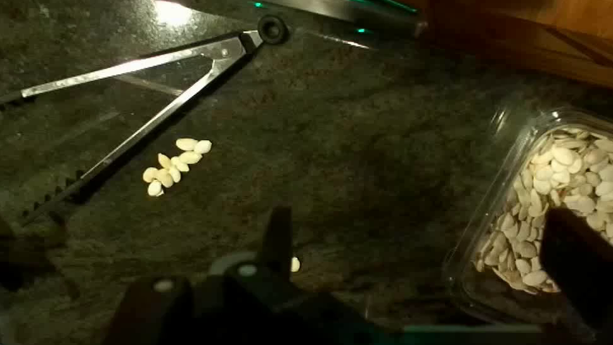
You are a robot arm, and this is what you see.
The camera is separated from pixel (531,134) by 34 cm.
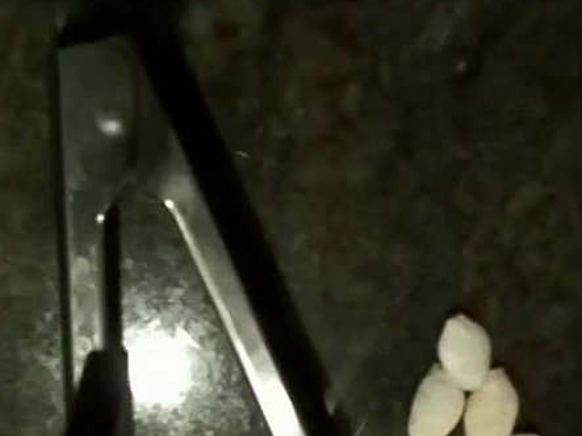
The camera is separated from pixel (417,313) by 23 cm.
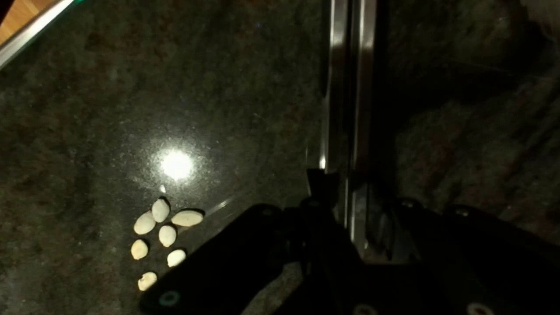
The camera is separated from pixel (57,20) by 19 cm.
